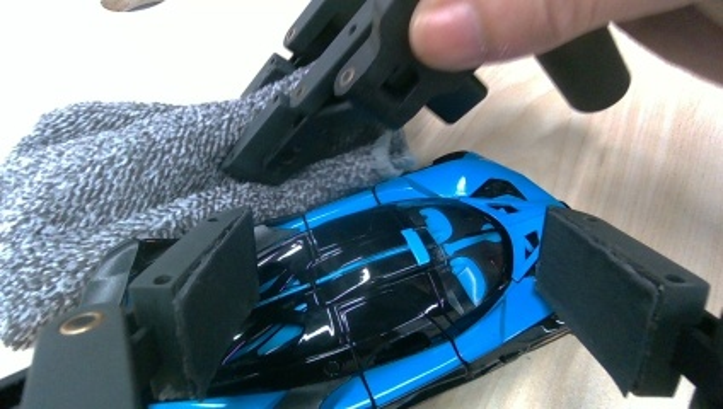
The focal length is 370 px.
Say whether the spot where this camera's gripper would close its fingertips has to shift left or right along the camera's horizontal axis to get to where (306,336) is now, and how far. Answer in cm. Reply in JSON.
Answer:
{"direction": "left", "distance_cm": 2.4}

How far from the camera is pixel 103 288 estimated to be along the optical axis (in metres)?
0.07

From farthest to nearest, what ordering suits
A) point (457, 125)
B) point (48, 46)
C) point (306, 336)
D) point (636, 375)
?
point (48, 46), point (457, 125), point (306, 336), point (636, 375)

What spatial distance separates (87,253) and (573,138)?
19.6 centimetres

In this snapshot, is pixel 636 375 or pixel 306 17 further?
pixel 306 17

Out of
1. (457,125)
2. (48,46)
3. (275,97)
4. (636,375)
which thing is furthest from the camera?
(48,46)

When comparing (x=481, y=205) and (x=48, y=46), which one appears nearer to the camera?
(x=481, y=205)

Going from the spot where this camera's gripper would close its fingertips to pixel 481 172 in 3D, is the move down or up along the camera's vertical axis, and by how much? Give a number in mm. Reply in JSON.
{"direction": "up", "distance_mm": 19}

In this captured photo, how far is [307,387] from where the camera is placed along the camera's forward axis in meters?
0.09

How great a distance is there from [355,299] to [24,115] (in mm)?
201

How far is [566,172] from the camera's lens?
0.16m

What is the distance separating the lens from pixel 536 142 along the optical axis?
0.553ft

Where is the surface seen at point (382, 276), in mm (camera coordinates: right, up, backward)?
(6, -20, -105)

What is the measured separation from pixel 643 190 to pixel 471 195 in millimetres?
84

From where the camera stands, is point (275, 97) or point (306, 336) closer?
point (306, 336)

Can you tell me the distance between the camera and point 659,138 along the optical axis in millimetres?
168

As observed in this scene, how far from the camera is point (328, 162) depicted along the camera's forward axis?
0.427ft

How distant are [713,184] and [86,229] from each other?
0.24 metres

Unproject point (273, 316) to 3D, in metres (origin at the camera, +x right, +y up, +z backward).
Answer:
(-0.022, -0.028, -0.092)

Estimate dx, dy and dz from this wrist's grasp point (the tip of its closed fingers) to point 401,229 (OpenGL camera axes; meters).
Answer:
(0.003, 0.000, -0.002)

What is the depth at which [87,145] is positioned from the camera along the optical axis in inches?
5.00

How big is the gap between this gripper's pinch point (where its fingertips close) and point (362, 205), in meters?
0.01

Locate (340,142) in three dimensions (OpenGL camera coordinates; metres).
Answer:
(-0.007, 0.021, -0.126)

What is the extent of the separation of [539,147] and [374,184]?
0.284 feet

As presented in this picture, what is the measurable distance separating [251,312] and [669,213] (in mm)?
161

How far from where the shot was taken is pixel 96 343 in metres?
0.05

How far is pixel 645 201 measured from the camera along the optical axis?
149 millimetres
